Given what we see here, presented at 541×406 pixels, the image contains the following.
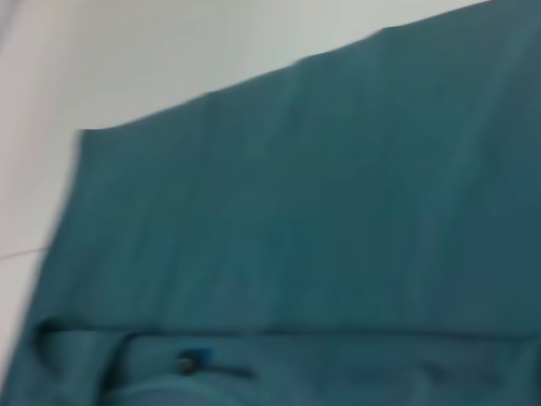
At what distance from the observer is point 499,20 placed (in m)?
0.38

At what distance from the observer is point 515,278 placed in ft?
0.94

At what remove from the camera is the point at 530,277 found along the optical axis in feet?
0.93

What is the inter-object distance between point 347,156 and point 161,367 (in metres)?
0.21

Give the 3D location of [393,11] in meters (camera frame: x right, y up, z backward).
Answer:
(0.100, 0.157, -0.447)

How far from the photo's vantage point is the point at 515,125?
0.33 metres

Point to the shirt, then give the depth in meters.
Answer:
[339,194], 0.382 meters

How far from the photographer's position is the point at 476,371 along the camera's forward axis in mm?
274

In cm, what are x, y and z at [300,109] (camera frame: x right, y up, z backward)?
(2.5, 7.8, -45.1)

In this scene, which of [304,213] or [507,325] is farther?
[304,213]

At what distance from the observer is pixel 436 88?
38.1 cm

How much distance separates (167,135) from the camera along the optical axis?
54.2 centimetres

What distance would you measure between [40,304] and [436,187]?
388mm

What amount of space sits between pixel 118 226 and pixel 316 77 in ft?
0.76

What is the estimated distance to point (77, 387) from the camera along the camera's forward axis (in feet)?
1.42

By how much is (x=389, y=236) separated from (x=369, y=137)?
0.09 m

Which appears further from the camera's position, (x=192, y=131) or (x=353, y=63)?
(x=192, y=131)

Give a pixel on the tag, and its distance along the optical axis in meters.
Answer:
(191, 362), 0.382 meters

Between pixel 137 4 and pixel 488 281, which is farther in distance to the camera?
pixel 137 4
